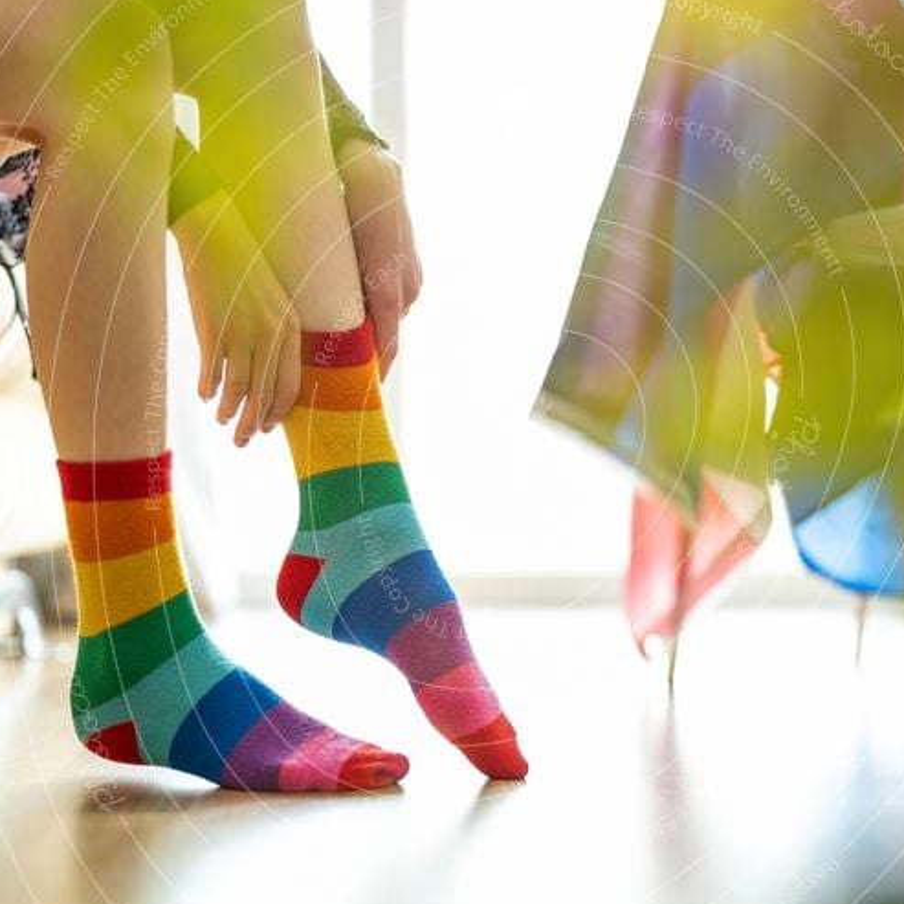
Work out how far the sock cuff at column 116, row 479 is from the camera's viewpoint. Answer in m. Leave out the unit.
1.41
